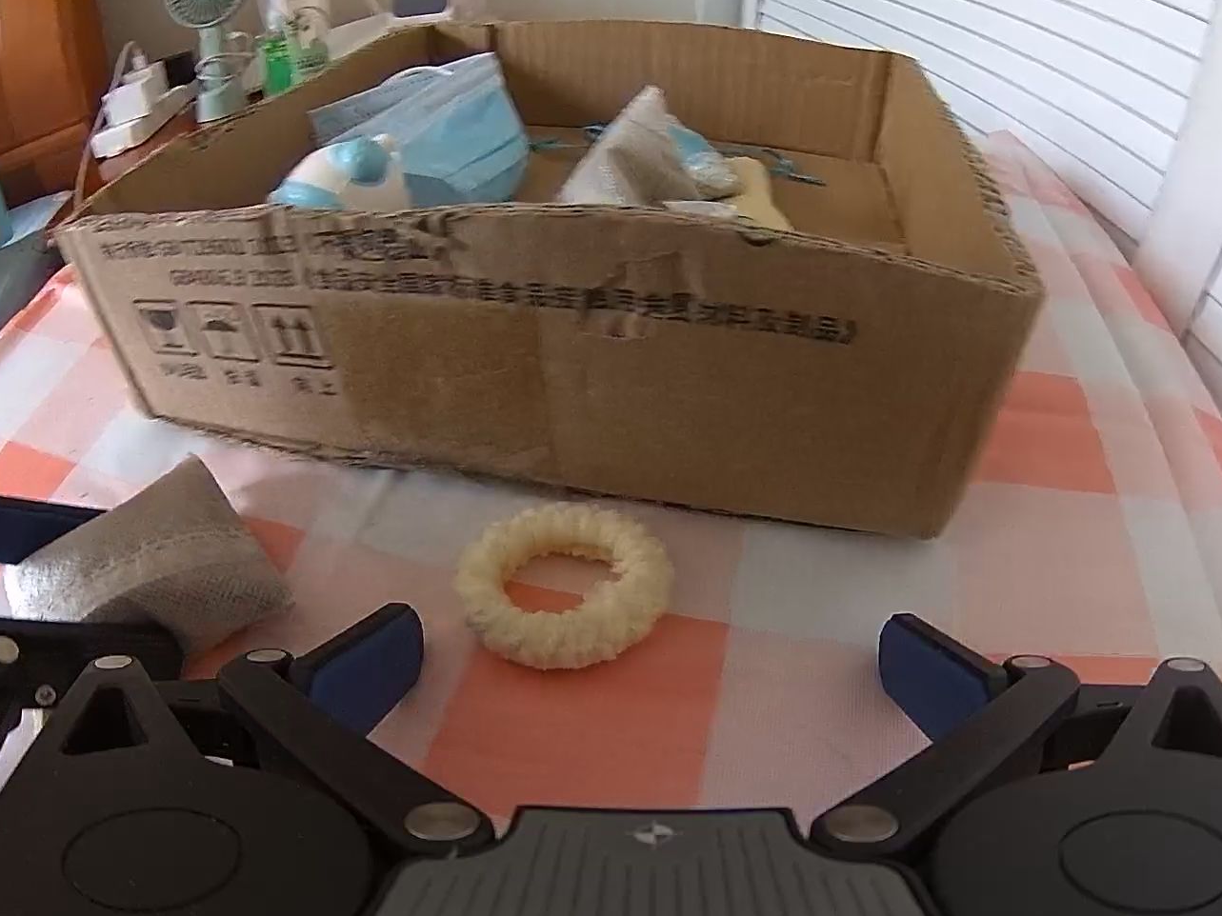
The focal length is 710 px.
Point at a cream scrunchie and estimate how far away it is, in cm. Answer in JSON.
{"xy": [621, 608], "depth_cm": 14.5}
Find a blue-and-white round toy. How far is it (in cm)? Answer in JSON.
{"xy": [356, 174], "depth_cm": 18.4}
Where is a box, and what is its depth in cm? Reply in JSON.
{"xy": [822, 372], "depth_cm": 13.4}
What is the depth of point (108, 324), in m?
0.159
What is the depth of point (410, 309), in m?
0.141
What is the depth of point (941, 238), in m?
0.195
